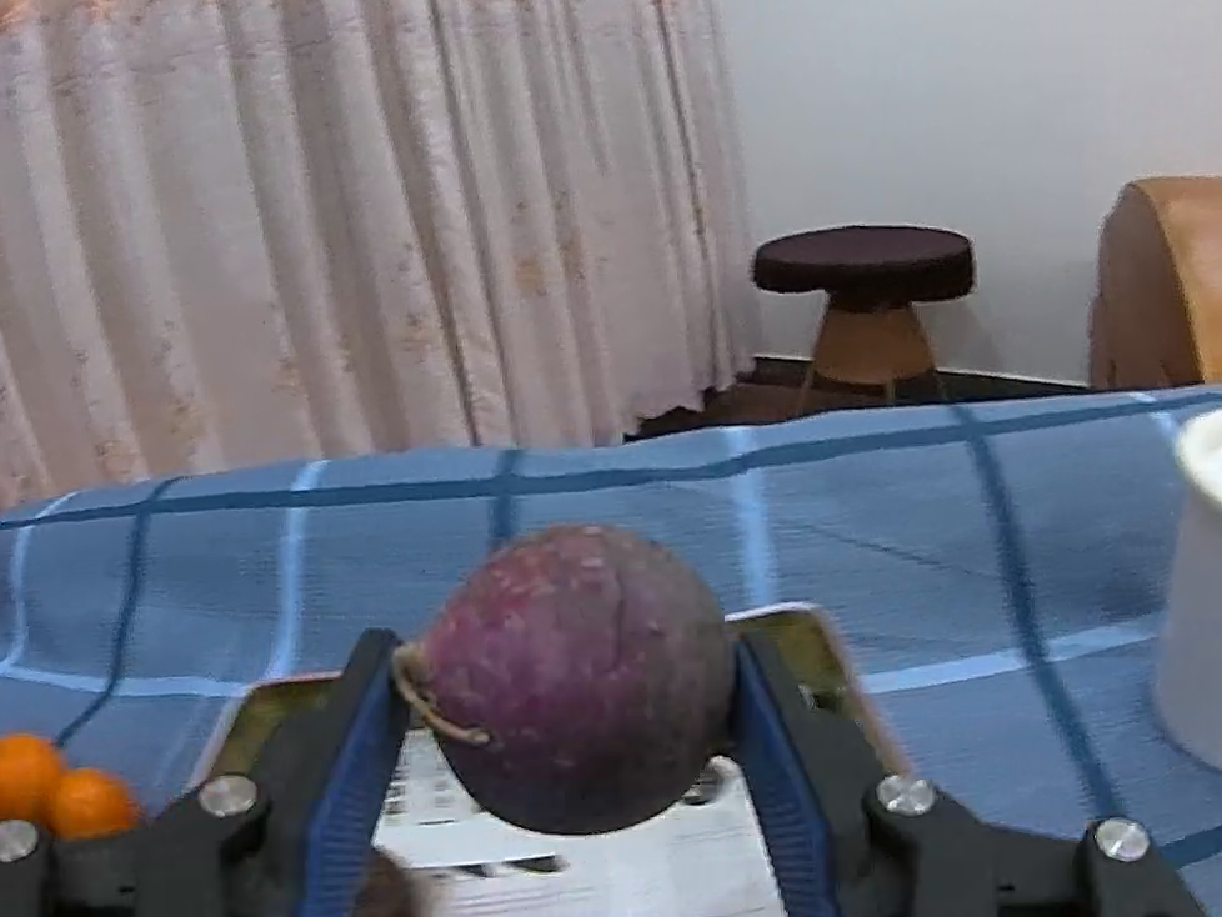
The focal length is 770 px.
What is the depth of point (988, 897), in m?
0.057
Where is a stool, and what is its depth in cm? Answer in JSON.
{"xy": [872, 274], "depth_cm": 175.9}
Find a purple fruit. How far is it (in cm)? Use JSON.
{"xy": [574, 674], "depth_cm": 9.5}
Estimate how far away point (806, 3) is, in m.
2.033
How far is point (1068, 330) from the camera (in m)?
2.009
